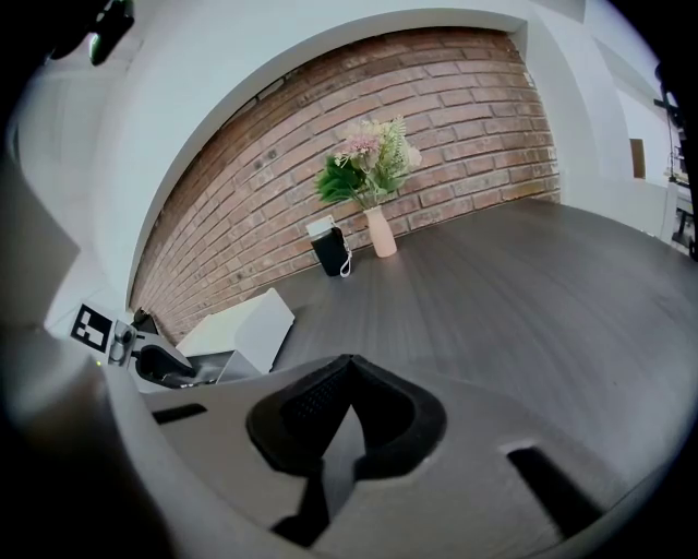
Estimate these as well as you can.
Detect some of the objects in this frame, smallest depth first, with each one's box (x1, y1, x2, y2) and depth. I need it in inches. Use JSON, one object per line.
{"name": "white box", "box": [177, 288, 294, 374], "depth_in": 9.0}
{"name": "artificial flower bouquet", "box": [316, 117, 421, 211], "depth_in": 11.6}
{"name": "pink vase", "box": [364, 206, 397, 258], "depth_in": 16.1}

